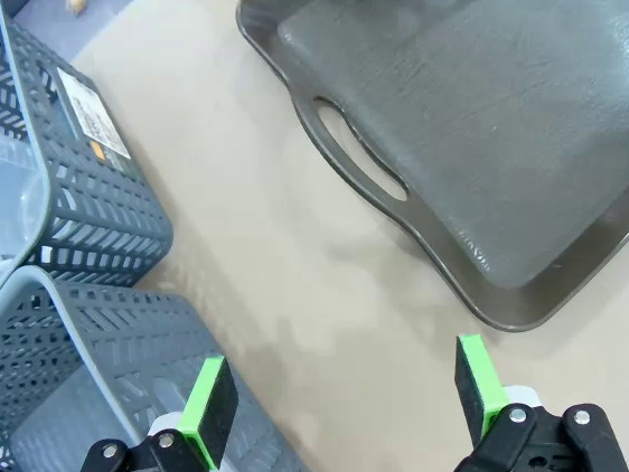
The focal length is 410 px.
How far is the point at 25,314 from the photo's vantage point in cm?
17.0

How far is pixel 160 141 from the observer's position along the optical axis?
0.939 feet

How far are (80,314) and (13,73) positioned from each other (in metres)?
0.14

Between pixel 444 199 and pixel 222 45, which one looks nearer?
pixel 444 199

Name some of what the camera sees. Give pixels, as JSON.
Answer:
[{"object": "grey mesh basket", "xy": [102, 192]}]

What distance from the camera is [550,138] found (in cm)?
22.5

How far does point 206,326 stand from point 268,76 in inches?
7.03

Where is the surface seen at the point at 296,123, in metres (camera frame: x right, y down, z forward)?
(-0.012, -0.075, 0.264)

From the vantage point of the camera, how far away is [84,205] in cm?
17.9

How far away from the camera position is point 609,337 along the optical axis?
20.7 centimetres

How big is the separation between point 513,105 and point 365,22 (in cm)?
11.6

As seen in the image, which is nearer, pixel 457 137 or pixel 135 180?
pixel 457 137

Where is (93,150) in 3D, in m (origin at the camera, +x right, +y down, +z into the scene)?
(-0.137, -0.054, 0.224)

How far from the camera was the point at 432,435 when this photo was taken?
224 millimetres

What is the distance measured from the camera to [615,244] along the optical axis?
0.19 meters

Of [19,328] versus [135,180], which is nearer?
[19,328]

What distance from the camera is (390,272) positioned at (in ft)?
0.79

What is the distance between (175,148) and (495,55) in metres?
0.23
